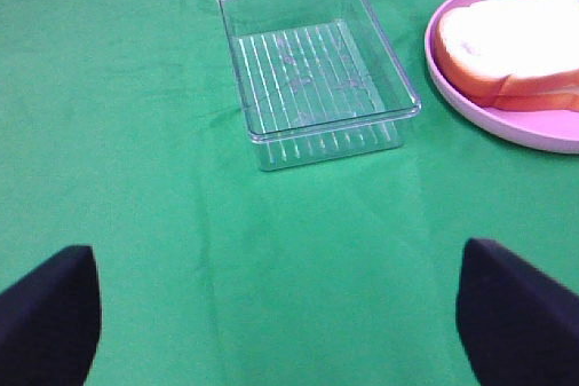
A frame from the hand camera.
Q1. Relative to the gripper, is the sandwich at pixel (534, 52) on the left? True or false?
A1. false

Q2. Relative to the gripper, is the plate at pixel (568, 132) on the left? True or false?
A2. false

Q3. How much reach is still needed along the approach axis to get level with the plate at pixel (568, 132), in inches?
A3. About 12.9 in, forward only.

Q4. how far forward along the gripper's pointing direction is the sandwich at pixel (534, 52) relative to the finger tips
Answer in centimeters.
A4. Looks like 34.1 cm.

